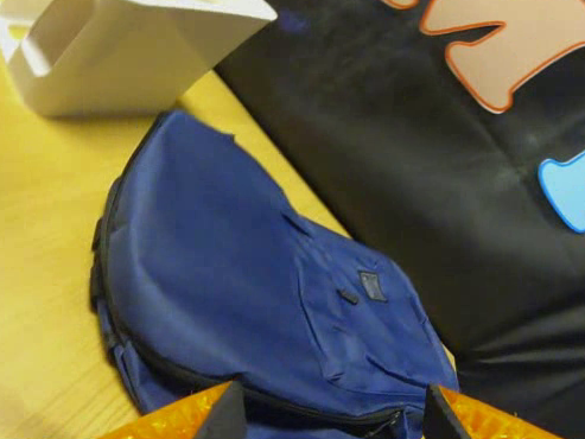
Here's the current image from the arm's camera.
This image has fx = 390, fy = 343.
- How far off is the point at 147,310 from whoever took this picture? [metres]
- About 0.184 metres from the camera.
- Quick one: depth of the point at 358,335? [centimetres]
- Close to 28.1 centimetres.
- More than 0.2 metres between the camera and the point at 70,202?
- yes
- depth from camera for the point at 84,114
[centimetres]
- Close to 30.5 centimetres.
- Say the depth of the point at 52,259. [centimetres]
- Maybe 21.0 centimetres.
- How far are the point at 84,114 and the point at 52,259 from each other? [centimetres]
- The distance is about 17.2 centimetres.
